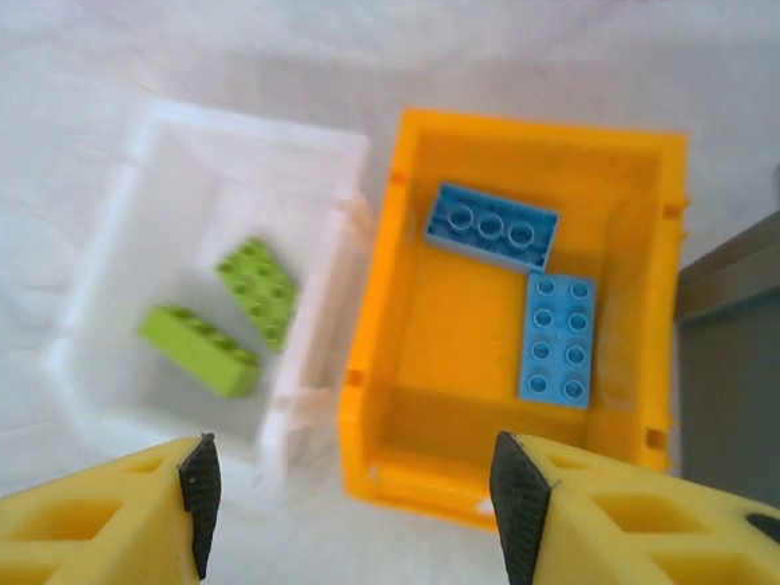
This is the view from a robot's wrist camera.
Sweeping your gaze from the left side of the picture, which of the green brick at pixel (196,344) or the small blue plastic lego brick at pixel (493,229) would you notice earlier?
A) the small blue plastic lego brick
B) the green brick
Answer: B) the green brick
Passing an item from the spot of the small blue plastic lego brick at pixel (493,229) to the spot of the green brick at pixel (196,344), which image direction does it move: right or left?
A) left
B) right
Answer: A) left
